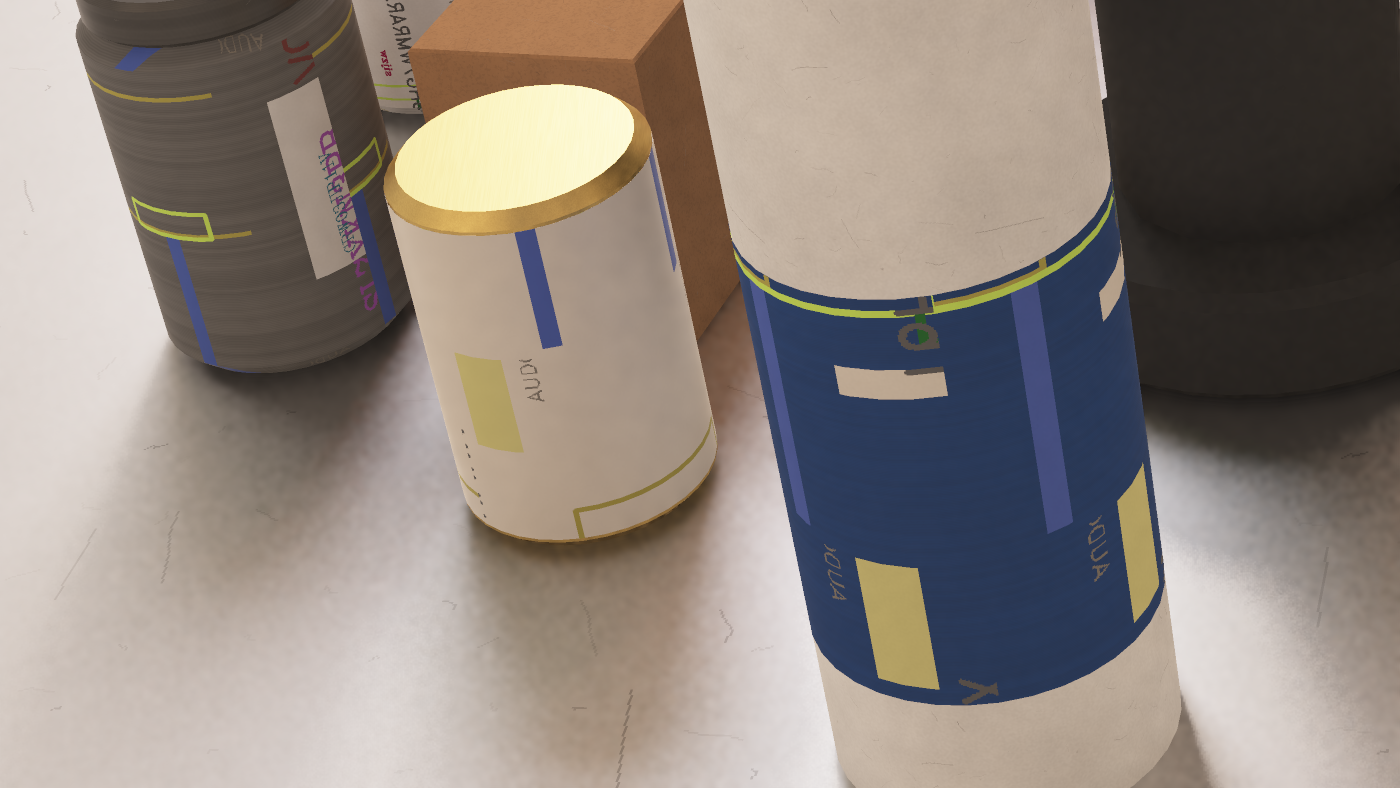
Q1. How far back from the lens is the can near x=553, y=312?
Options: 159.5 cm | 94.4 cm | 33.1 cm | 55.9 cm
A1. 94.4 cm

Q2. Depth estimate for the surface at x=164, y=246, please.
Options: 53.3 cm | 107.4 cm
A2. 107.4 cm

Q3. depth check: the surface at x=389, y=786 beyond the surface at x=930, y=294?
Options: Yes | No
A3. Yes

